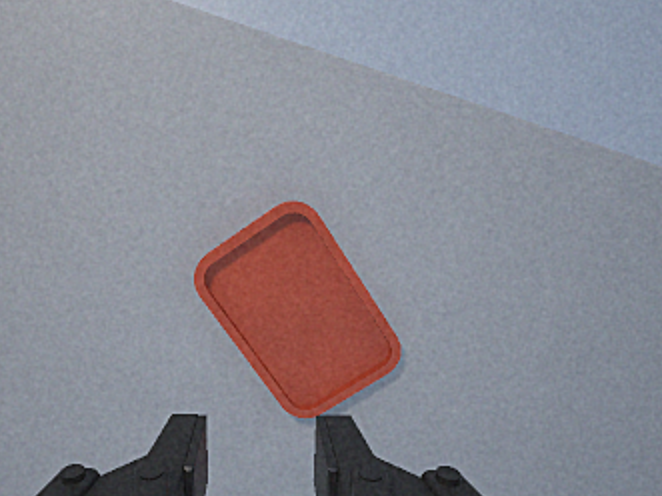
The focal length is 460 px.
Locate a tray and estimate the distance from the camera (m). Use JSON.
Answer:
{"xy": [297, 311], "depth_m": 0.340}

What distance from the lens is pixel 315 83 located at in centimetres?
31.9

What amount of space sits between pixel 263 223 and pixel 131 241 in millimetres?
96

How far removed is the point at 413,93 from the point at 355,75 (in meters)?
0.041

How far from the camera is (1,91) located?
0.946 feet

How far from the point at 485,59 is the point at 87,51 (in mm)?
841

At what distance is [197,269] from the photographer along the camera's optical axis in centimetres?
31.6

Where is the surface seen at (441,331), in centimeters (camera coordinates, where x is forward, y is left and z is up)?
(36.3, -8.2, -6.5)

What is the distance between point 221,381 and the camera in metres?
0.344

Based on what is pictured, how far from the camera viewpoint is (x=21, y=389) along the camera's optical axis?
1.052 feet

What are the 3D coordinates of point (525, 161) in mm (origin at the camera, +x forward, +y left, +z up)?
(350, -131, 58)

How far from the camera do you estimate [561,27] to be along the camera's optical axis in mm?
984

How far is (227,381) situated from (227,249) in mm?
107

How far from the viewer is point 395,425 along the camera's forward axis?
371mm

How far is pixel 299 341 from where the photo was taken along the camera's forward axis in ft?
1.130
